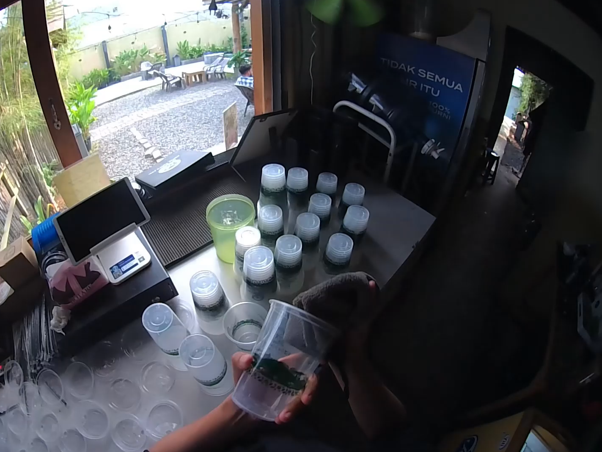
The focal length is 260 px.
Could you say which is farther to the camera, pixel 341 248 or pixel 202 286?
pixel 341 248

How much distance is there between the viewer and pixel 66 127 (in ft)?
1.60

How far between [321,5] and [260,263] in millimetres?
777

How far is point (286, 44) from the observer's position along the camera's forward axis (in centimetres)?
79.4

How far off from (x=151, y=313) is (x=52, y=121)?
642 millimetres

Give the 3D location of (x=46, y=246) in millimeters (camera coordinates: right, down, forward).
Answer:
(-653, 55, 430)

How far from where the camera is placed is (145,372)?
16.79 inches

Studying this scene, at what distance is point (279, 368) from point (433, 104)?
3.950ft

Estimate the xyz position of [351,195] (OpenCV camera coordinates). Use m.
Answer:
(0.142, -0.084, 0.707)

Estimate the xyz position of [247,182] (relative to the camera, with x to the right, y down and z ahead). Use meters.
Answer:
(-0.196, -0.164, 0.949)

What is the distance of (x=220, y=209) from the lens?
67.9cm

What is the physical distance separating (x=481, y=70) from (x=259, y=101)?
97.4cm

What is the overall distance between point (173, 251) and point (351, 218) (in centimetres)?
49.7

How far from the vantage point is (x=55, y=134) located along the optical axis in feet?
1.55

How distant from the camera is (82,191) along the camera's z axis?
52.1 cm

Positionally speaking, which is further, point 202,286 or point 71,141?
point 71,141

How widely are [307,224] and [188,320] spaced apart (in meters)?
0.37

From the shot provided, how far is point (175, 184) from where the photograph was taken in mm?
994

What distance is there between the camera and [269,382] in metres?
0.21

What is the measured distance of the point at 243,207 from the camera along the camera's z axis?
0.71 metres
